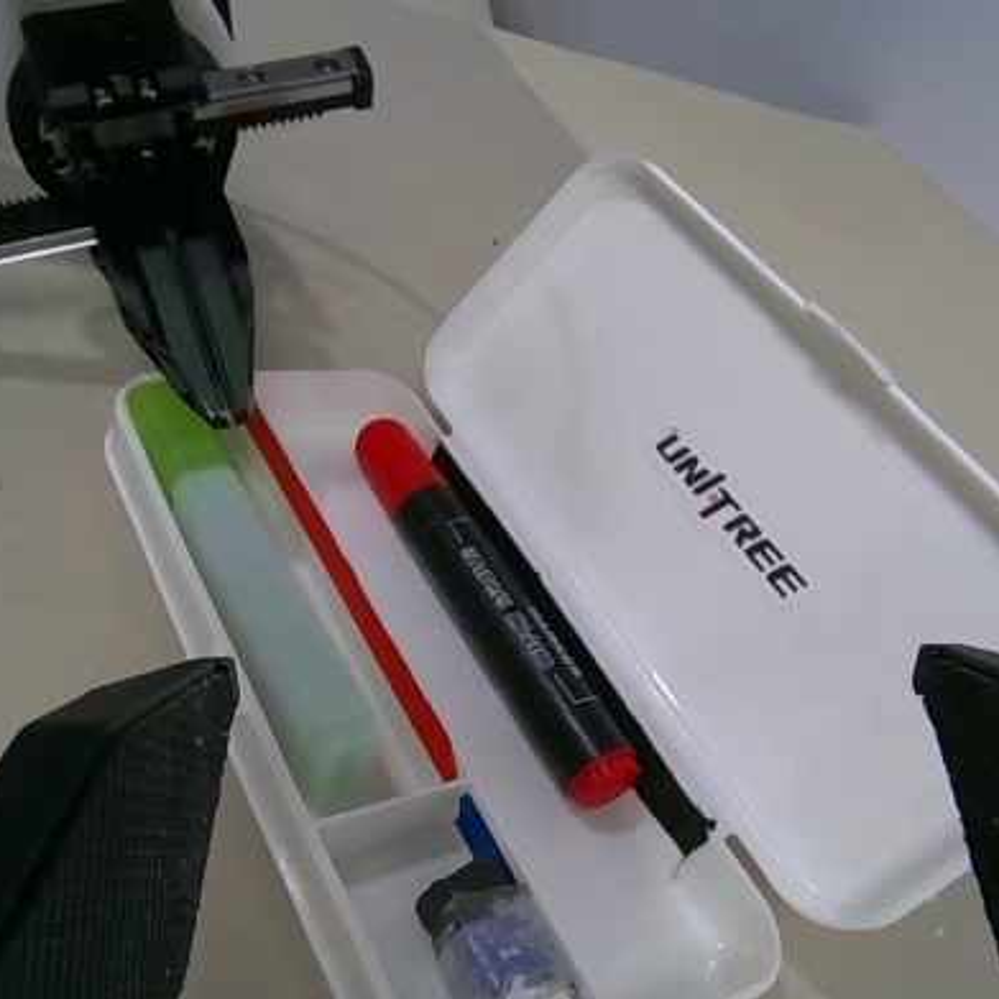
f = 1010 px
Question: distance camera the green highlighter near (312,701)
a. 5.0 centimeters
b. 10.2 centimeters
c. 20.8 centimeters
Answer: c. 20.8 centimeters

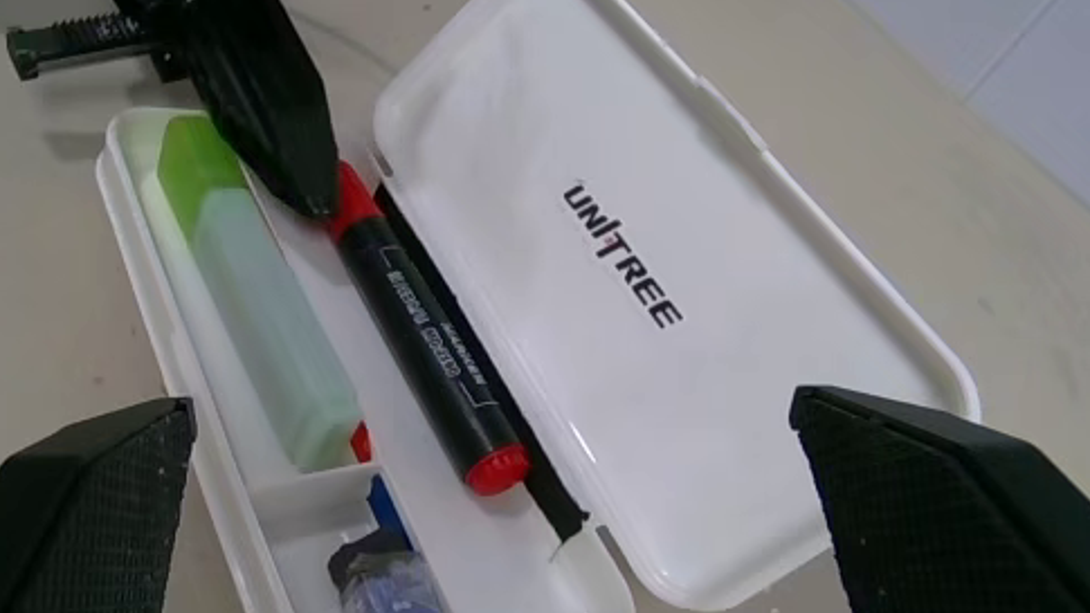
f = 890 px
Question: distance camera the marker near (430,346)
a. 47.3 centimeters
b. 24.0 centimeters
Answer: b. 24.0 centimeters

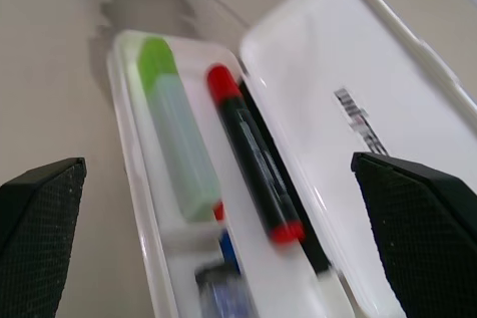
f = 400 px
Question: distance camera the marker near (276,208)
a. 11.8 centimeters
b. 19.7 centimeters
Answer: b. 19.7 centimeters

